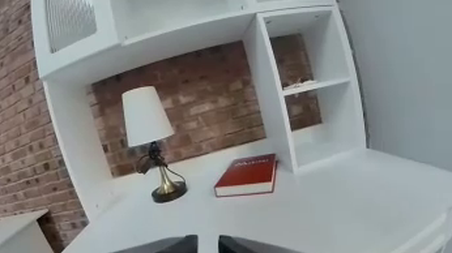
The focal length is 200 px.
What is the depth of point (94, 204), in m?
0.637
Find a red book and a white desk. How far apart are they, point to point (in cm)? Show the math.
Red book: pixel (247, 175), depth ≈ 60.3 cm
White desk: pixel (362, 198), depth ≈ 36.4 cm
Gap in the image plane ≈ 22.2 cm
Depth gap = 60.3 - 36.4 = 23.9 cm
Total distance = √(gap in the image plane² + depth gap²) = √(22.2² + 23.9²) = 32.6 cm
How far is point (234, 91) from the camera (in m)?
0.857
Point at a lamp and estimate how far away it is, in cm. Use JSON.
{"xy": [144, 116], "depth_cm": 59.1}
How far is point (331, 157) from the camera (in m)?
0.599
